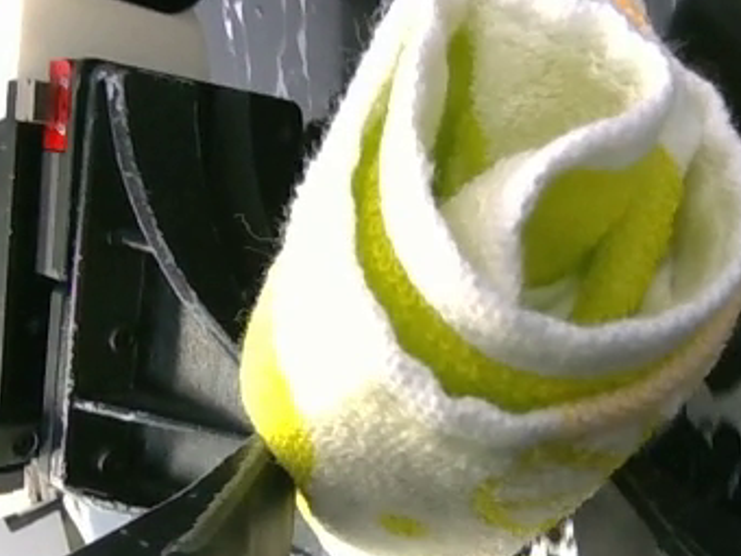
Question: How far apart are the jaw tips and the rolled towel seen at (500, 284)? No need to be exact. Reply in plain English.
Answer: I estimate 7 centimeters.

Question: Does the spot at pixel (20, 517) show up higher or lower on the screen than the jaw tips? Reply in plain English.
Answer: In the picture, the spot at pixel (20, 517) appears lower than the jaw tips.

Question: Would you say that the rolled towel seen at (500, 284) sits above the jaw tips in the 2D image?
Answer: Yes.

